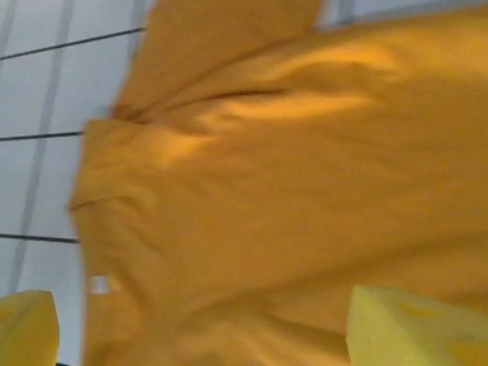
does the orange-yellow cloth located at (280, 165) fall within 0.63 metres of gripper tips

Yes.

